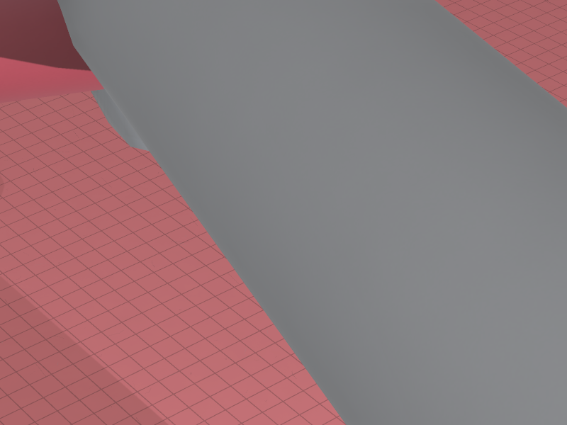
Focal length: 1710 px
**Question:** What depth would a depth sensor at the camera report for the spot at pixel (485, 333), in centimetres?
**Answer:** Around 30.7cm.

**Question:** Tell me how far into the scene the spot at pixel (379, 290) sits, measured from the camera. (in centimetres)
**Answer:** Around 33.5cm.

**Question:** Checking: how far is the spot at pixel (434, 230) from my camera right now, in centimetres?
**Answer:** Around 33.0cm.

**Question:** Q: distance between the spot at pixel (434, 230) and the spot at pixel (130, 416), in centimetres?
**Answer:** Around 231.9cm.

